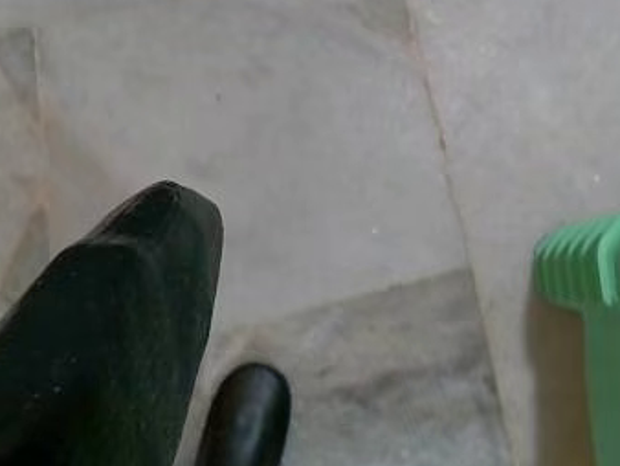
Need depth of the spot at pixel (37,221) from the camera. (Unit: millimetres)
About 696 mm from the camera.
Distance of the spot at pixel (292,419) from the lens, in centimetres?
Estimated at 68 cm.
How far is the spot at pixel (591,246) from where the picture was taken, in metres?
0.52 m from the camera.
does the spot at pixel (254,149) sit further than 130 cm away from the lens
no
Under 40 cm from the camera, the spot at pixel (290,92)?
no
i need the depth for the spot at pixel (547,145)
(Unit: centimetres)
69 cm or so.
